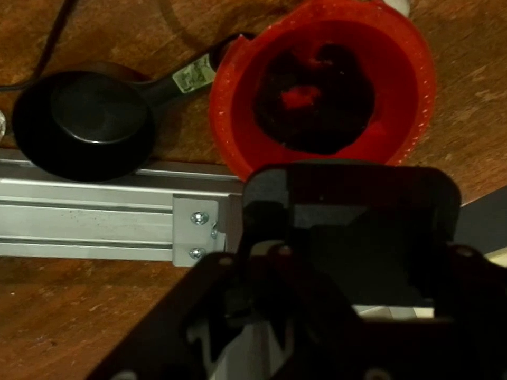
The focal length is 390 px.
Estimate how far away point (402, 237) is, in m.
0.14
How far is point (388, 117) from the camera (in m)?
0.28
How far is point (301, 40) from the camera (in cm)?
26.7
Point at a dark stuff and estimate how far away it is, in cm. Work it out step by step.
Position in the image: (337, 113)
Edge pixels: (297, 151), (333, 43)
Span in pixels = √((333 - 297)² + (151 - 43)²) = 114 px
Actual span ≈ 8.4 cm
Distance from the camera = focal length · actual span / span in pixels = 390 · 8.4 / 114 = 28.7 cm
